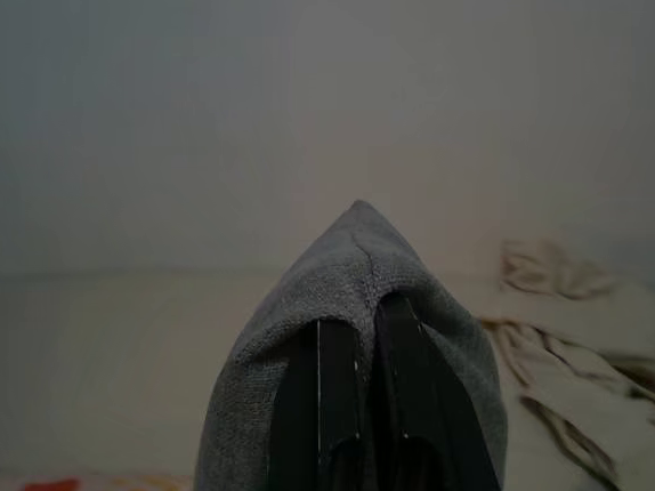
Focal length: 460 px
(1) What's the as-the-crow-flies distance from the spot at (178, 95) to the spot at (219, 488) in centimetres? Format: JSON
Solution: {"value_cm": 82.7}
(2) Where along the depth axis is the spot at (219, 488), counting from the camera in centimetres? Format: JSON
Solution: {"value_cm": 9.6}
(3) Distance, the spot at (568, 38) to the spot at (344, 38) in centimetres? Format: JSON
Solution: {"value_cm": 39.2}
